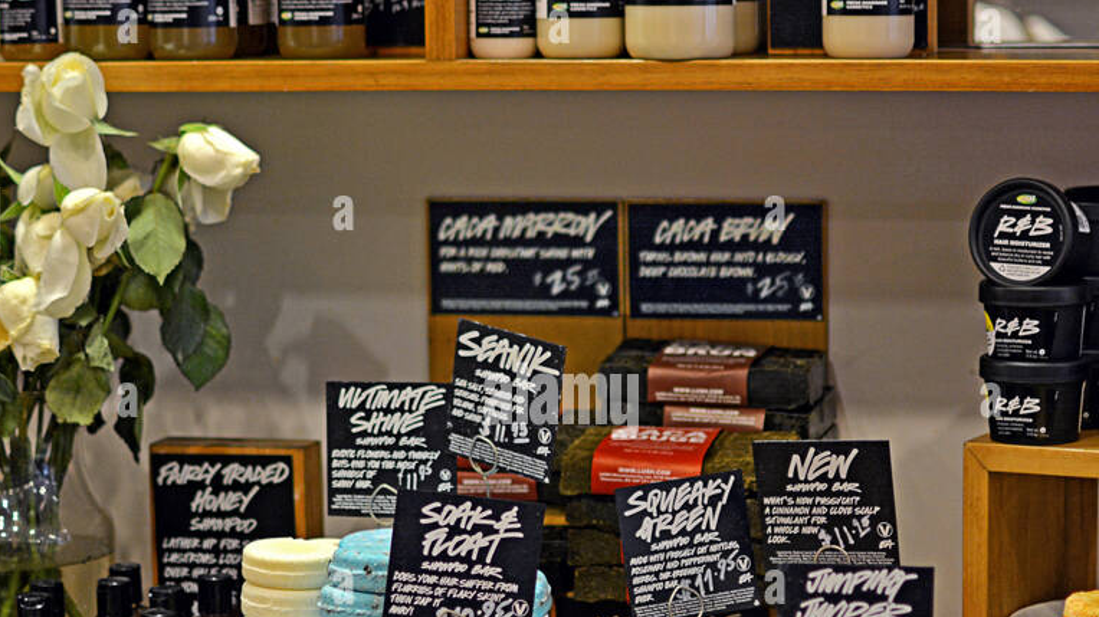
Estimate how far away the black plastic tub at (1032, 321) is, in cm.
228.7
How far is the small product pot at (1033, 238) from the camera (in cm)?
228.3
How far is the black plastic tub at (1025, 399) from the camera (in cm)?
230.1
